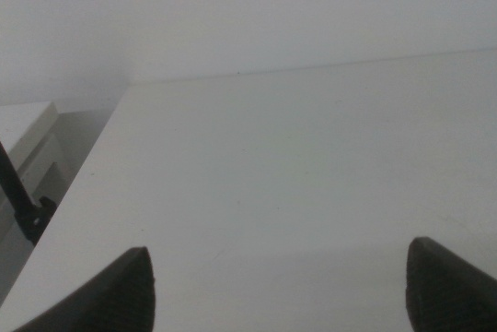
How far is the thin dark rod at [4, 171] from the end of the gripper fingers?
about 42.1 cm
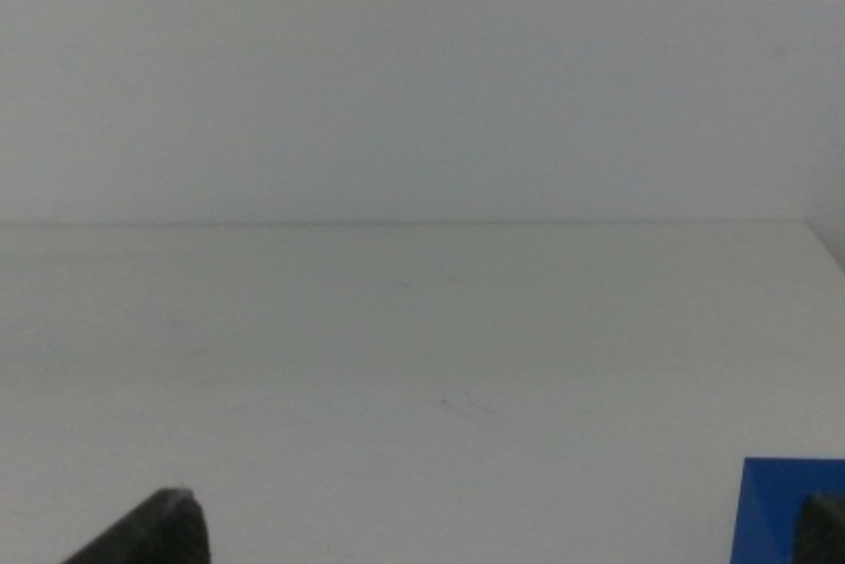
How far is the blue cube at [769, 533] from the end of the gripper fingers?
about 20.9 cm
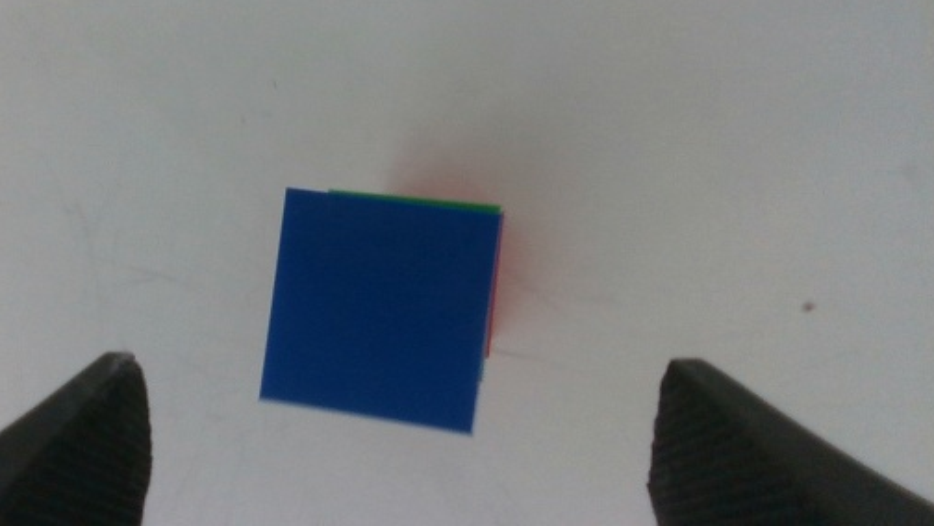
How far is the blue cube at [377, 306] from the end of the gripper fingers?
about 8.1 cm
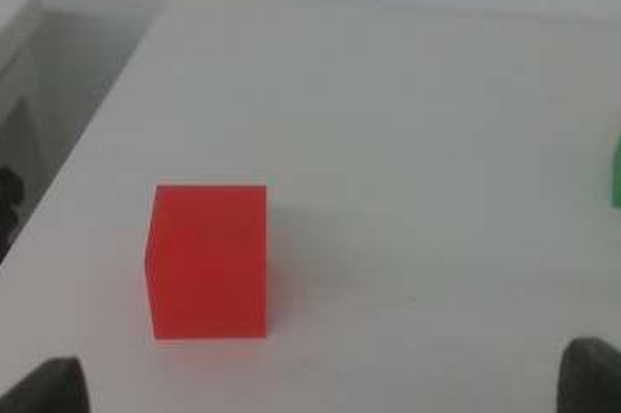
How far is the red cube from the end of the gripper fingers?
about 20.3 cm
